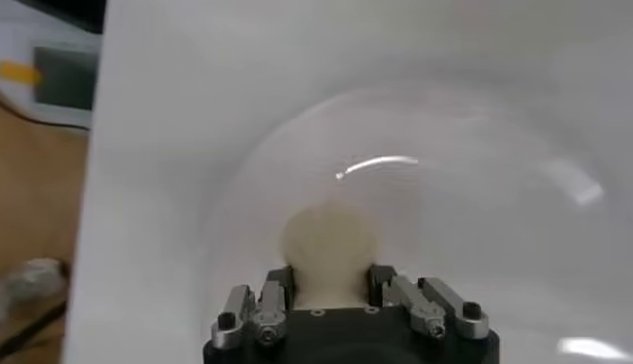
### More than 400 mm between the camera and pixel x=348, y=313?
No.

### Where along the depth axis is pixel x=99, y=262, counting from the camera?
305 mm.

### Taking depth into account, what's the distance between pixel x=475, y=291 and pixel x=608, y=276?
113 mm.

### Find the distance between pixel x=608, y=276 and the camera.
308 mm.

### Please report the distance between the lens and pixel x=359, y=152.
306 mm.

